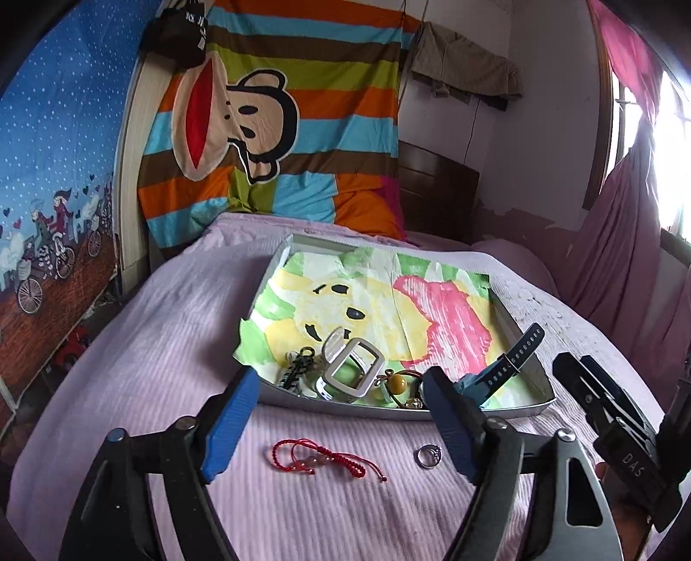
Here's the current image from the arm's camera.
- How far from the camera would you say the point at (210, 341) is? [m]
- Its depth is about 0.204 m.
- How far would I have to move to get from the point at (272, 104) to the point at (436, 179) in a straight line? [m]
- Just about 1.059 m.
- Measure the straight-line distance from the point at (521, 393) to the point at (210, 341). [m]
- Around 0.348 m.
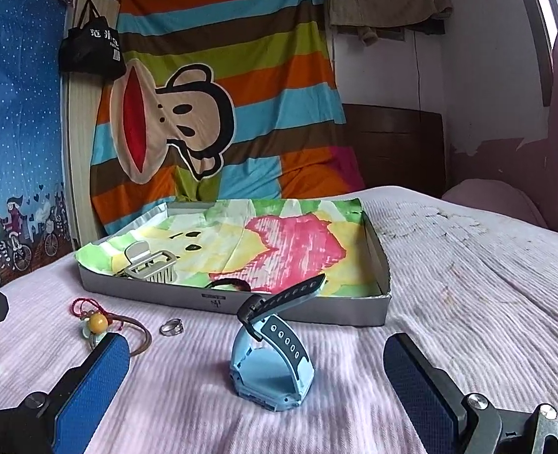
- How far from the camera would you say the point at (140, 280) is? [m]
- Its depth is about 0.273 m.
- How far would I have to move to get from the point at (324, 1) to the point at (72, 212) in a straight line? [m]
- Just about 1.802 m.
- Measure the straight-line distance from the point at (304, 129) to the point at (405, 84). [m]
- Around 0.726 m.
